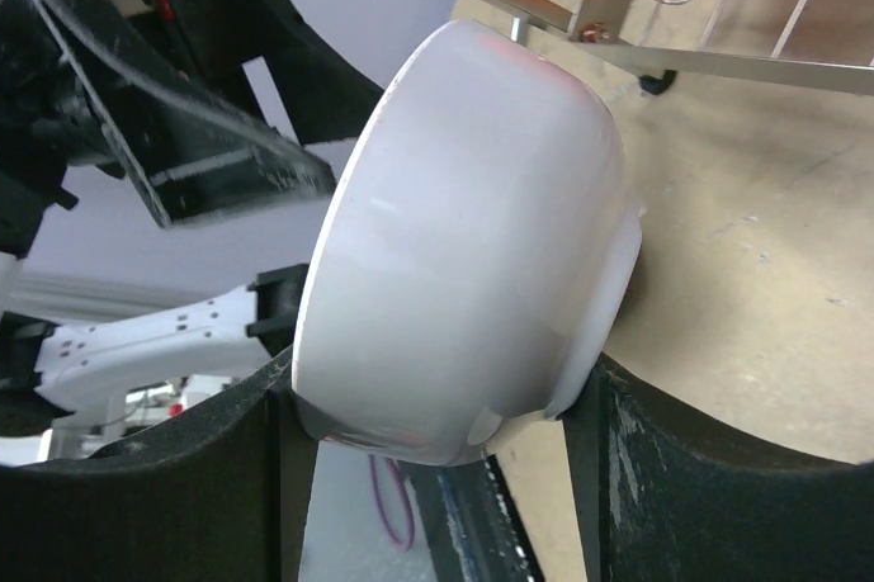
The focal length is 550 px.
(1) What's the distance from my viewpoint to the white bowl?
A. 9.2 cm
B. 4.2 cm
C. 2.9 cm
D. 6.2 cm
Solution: A
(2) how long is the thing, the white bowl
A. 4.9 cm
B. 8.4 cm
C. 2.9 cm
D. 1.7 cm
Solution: B
